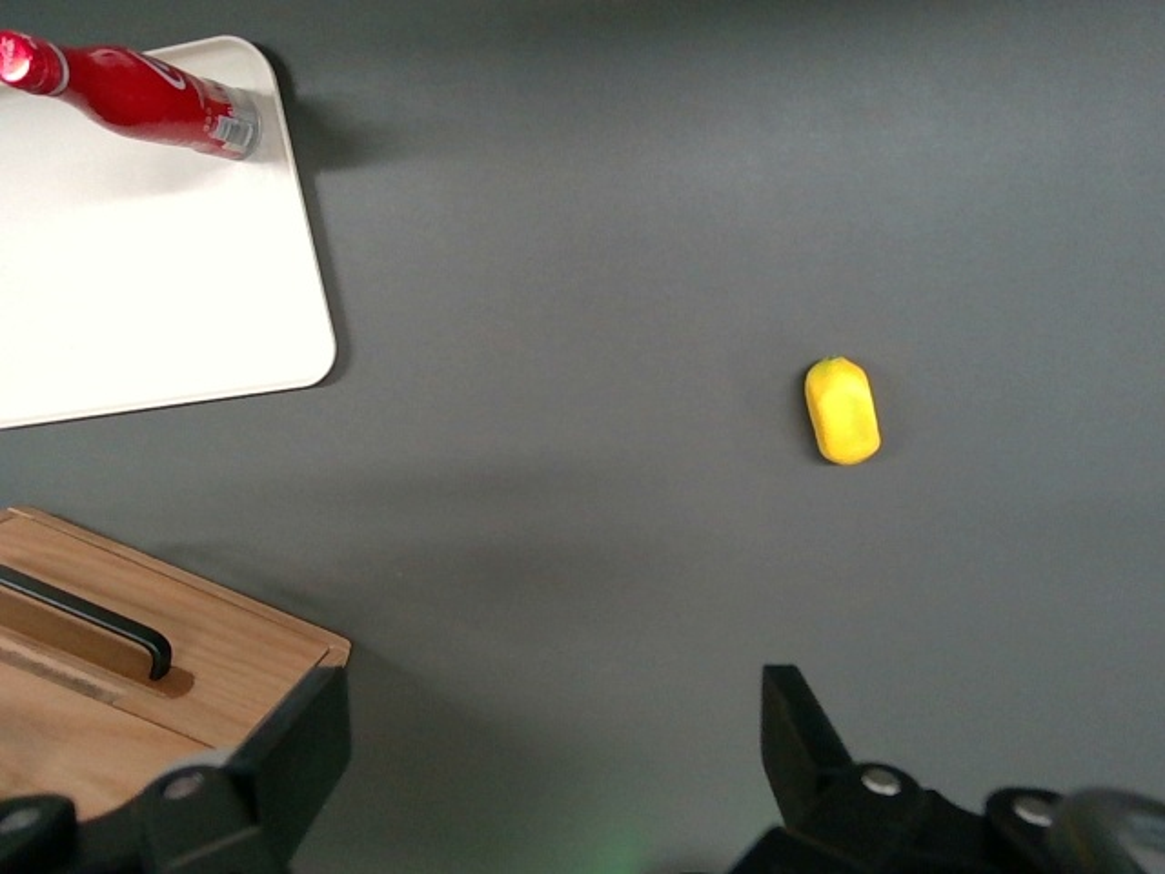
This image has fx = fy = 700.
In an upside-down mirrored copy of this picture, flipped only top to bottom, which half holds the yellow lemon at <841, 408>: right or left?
right

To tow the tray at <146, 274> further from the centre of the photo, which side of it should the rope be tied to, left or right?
left

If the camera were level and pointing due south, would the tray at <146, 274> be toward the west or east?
east

